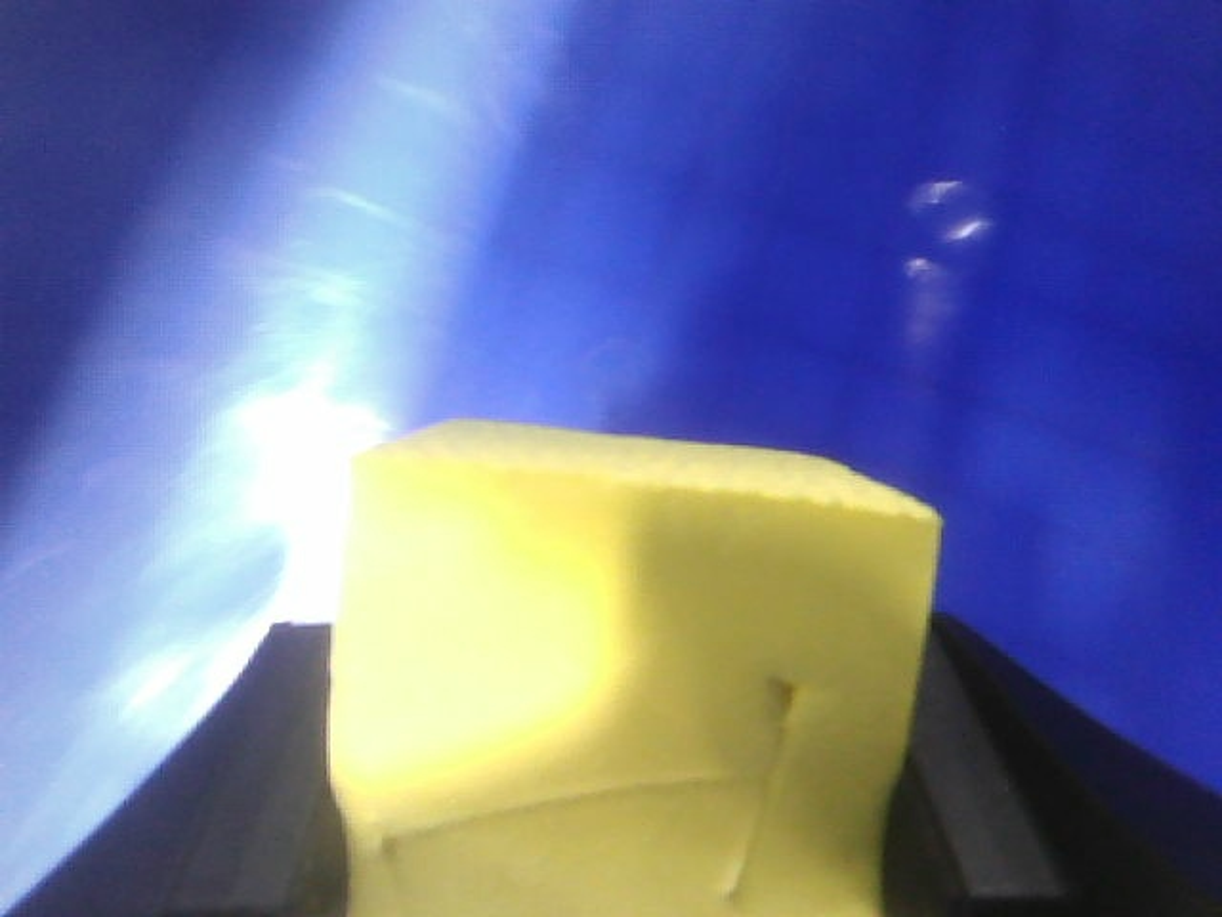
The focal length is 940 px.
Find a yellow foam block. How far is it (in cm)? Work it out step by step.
Location: (625, 658)
Opposite edges: (333, 660), (907, 717)
Apparent size = √((907 − 333)² + (717 − 660)²) = 577 px
Actual size ≈ 5.2 cm
Distance = focal length × actual size / apparent size = 940 × 5.2 / 577 = 8.5 cm
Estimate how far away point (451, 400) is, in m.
0.244
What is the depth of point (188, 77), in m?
0.263
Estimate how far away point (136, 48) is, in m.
0.260
